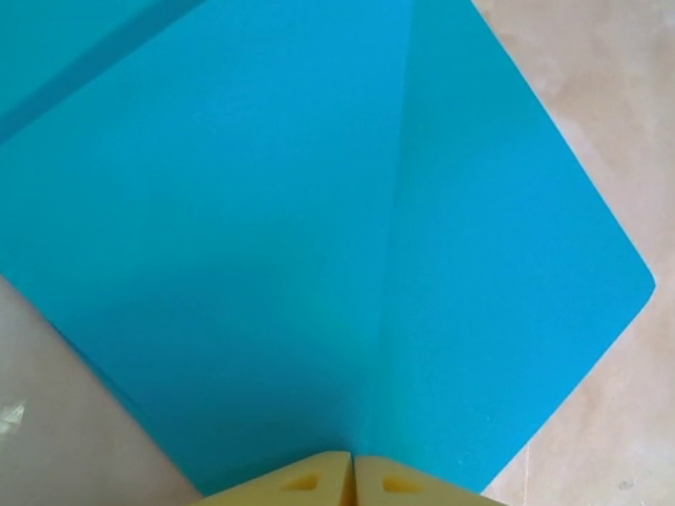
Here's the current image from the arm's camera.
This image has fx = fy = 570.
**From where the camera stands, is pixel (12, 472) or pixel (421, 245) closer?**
pixel (12, 472)

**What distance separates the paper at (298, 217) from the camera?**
95 mm

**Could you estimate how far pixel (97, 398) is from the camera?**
82 mm

